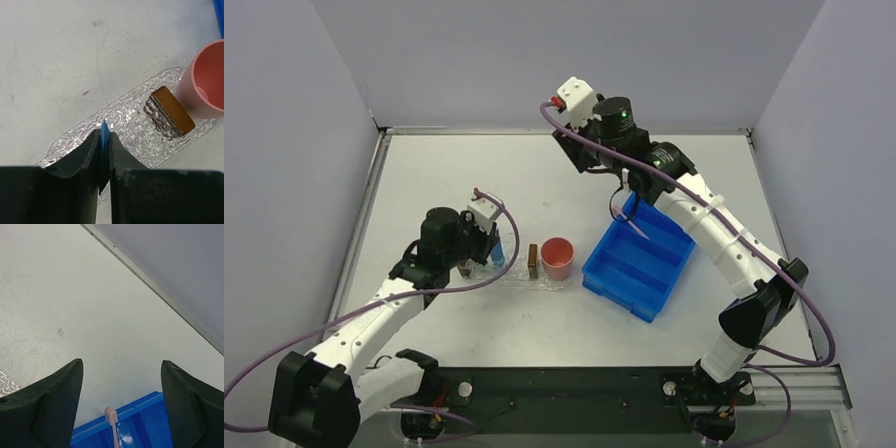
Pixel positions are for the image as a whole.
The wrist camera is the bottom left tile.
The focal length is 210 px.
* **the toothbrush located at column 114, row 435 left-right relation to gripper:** left
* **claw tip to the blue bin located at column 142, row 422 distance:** 13.0 inches
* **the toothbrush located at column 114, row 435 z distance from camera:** 15.1 inches
